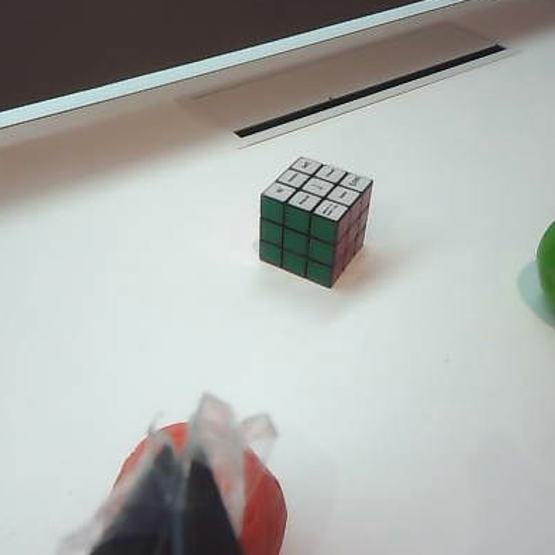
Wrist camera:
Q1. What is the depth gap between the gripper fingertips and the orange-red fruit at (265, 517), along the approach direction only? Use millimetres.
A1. 98 mm.

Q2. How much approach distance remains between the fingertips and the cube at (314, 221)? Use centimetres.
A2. 29.1 cm.

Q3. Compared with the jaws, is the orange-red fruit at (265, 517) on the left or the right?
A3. Right.

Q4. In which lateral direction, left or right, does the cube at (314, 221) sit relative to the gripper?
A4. Right.

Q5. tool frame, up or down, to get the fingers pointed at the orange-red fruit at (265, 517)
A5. Down.

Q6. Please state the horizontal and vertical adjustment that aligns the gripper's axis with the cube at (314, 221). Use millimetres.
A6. 53 mm right, 120 mm down.

